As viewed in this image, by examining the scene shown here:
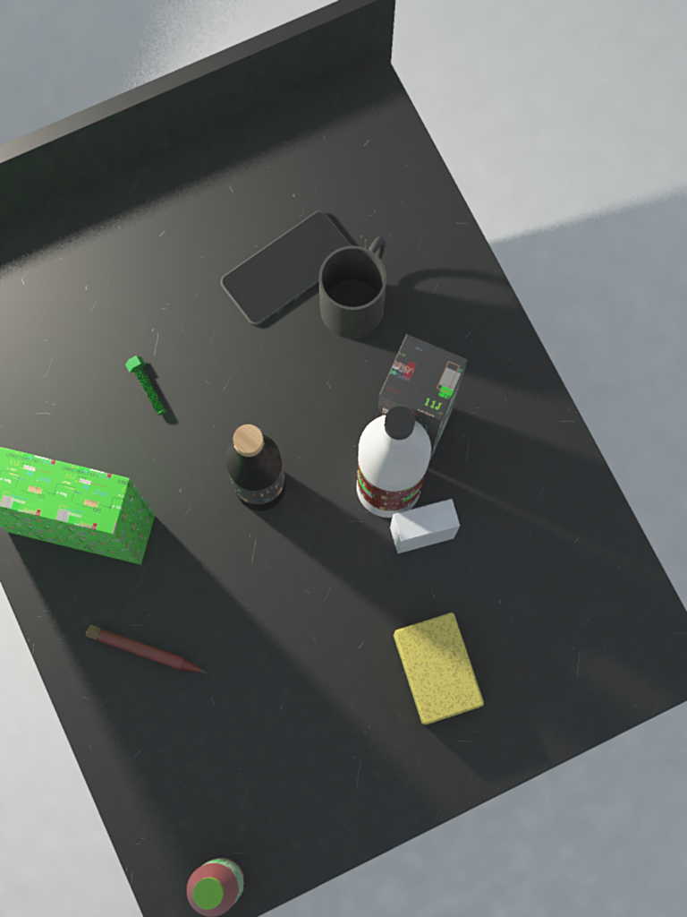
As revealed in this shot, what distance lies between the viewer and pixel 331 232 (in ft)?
5.524

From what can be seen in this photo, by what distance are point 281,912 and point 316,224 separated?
1.241m

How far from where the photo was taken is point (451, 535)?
1.574 m

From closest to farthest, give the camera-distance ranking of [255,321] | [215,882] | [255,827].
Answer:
[215,882] < [255,827] < [255,321]

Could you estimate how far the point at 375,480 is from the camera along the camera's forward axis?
56.73 inches

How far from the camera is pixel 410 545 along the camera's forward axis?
156.8 cm

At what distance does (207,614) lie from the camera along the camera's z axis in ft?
5.195

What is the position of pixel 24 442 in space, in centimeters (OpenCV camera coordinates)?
(-38.1, -1.9, 163.0)

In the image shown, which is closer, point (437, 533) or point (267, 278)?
point (437, 533)

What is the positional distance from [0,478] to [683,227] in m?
1.633

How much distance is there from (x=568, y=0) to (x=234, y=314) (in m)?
1.413

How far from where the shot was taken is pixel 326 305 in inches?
62.47

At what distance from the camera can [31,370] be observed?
1.650 meters

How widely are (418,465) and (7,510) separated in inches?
16.95

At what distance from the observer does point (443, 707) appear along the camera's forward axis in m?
1.525

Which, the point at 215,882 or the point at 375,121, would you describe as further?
the point at 375,121

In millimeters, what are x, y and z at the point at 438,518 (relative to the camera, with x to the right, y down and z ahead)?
(106, 67, 1525)

